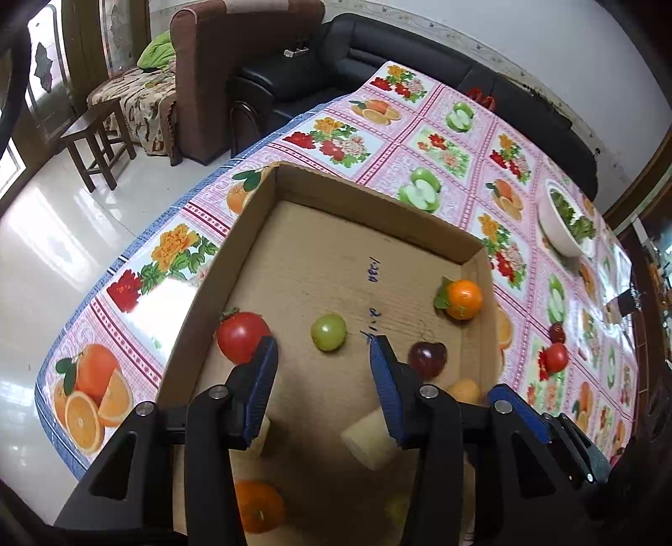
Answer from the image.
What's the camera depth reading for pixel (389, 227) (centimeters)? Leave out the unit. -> 22.0
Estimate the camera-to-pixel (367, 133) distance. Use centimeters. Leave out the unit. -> 30.5
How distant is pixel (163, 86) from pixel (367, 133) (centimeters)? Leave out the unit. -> 157.8
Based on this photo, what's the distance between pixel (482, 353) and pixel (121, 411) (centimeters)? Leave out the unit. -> 27.4
